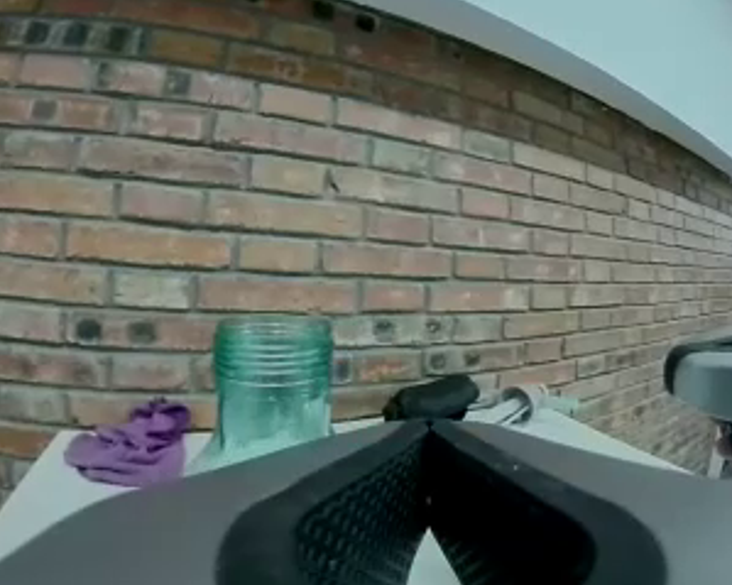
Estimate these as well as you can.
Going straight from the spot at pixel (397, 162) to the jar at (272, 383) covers 49 centimeters.
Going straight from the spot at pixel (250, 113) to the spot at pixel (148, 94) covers 15 centimeters.
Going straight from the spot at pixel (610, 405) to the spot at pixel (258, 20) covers 117 centimeters.
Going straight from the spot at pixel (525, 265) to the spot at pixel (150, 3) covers 80 centimeters.
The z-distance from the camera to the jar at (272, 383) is 18 centimeters.
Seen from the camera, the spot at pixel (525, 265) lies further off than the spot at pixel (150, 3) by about 27 centimeters.
